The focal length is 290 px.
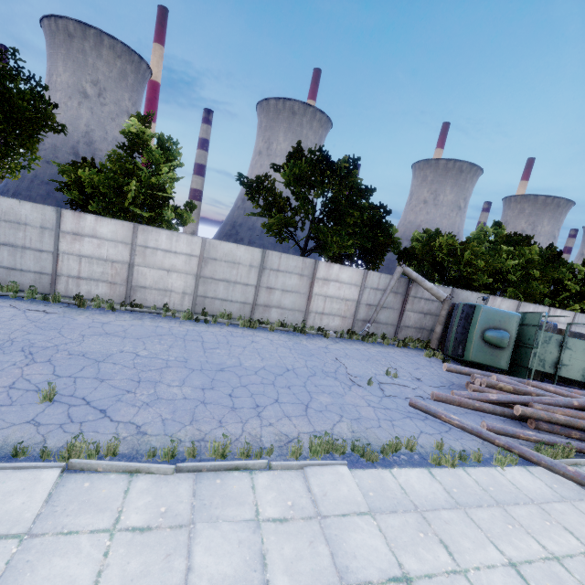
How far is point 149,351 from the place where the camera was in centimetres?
939

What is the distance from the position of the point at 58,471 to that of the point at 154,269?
1008 centimetres

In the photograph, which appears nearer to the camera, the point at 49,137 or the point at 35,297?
the point at 35,297

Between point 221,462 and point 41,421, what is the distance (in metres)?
3.56

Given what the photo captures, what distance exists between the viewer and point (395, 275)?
16406 millimetres

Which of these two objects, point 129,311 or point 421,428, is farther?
point 129,311

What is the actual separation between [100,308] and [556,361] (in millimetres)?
21831

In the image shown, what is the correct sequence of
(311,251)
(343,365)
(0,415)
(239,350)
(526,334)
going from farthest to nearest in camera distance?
(311,251) > (526,334) > (343,365) > (239,350) > (0,415)

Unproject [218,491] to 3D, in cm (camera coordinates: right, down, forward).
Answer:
(-125, 333, 489)

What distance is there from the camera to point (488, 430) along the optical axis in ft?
28.3

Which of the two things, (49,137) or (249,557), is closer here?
(249,557)

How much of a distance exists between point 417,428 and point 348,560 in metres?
4.80

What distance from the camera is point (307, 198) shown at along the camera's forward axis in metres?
17.6

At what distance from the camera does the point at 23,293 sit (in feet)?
38.5

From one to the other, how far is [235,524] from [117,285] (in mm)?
11940

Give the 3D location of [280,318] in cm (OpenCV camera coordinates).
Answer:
(-65, 138, 1550)

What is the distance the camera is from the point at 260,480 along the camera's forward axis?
5.30m

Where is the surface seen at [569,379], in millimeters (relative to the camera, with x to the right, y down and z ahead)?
(14084, 4446, 14898)

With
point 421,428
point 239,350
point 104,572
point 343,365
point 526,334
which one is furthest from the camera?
point 526,334

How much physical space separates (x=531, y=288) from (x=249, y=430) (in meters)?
22.8

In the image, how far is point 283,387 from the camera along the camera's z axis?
29.3 ft

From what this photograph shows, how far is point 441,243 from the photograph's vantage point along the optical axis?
19.8 metres

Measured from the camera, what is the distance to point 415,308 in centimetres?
1731
